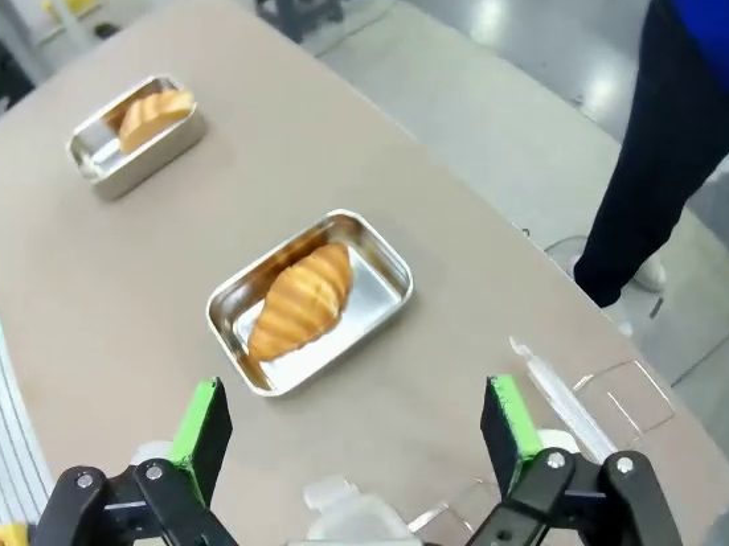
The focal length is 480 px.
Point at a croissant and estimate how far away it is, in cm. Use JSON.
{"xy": [308, 295], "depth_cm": 45.9}
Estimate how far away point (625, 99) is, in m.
1.68
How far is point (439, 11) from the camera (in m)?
2.12
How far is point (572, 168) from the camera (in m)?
1.57
